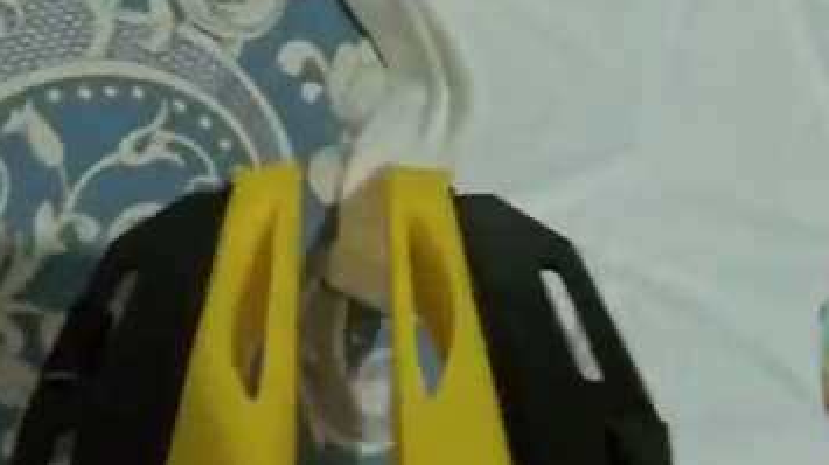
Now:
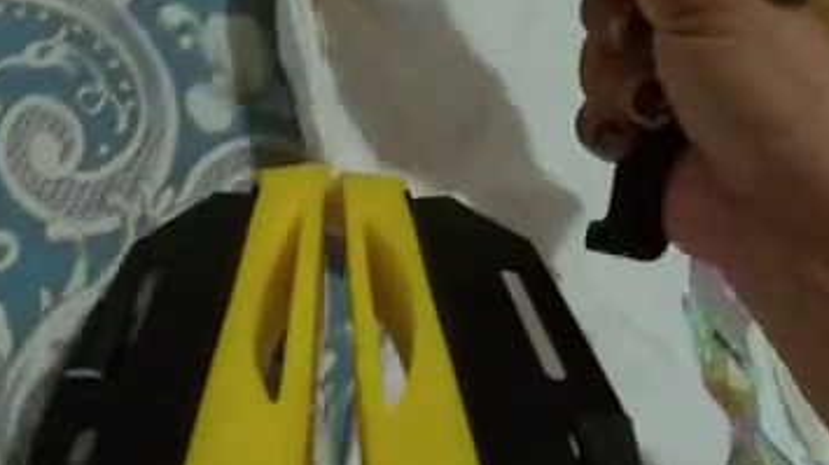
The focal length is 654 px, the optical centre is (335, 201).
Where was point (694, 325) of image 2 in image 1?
[827, 334]
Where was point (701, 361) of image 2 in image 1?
[825, 373]
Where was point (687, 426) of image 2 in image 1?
[789, 445]
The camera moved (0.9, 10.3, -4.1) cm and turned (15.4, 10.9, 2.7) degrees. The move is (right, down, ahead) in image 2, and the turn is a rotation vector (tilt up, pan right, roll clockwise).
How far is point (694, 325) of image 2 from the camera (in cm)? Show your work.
In image 1: (827, 334)
Lens distortion: too large to triangulate
Estimated depth ≈ 49.2 cm
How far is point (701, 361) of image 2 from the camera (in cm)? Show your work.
In image 1: (825, 373)
Lens distortion: too large to triangulate
Estimated depth ≈ 47.8 cm
